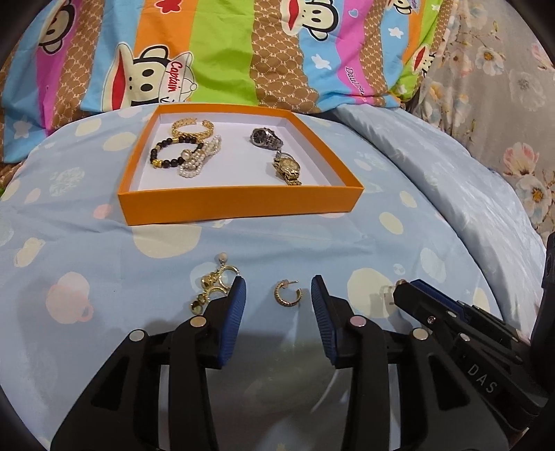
Question: Estimate the distance from the camera to the gold watch at x=287, y=168. Reply in plain English.
Answer: That's 21.4 cm.

Question: Relative to the camera, is the silver watch at x=267, y=138 farther off than the blue bedsheet at x=278, y=243? Return a boolean.
Answer: true

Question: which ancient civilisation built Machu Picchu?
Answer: The Inca built Machu Picchu in the 15th century.

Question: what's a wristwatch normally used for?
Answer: It's worn on the wrist to tell the time.

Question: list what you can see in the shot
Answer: An orange-rimmed tray holding bracelets and watches, some small gold jewellery on a spotted blue sheet, a striped cartoon quilt, floral fabric and black gripper parts.

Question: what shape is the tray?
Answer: It's rectangular with raised sides.

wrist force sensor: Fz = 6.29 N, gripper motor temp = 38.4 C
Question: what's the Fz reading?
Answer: 6.29 N

Question: Measured from the camera, is the gold dangle earring at x=212, y=288 farther than the orange box at x=239, y=205? Return a boolean.
Answer: false

